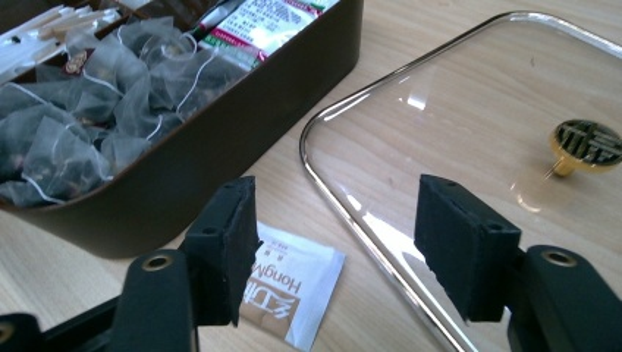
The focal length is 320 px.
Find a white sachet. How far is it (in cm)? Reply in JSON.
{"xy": [297, 267], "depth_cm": 16.8}
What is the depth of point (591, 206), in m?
0.178
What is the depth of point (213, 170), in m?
0.176
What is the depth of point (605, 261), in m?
0.162
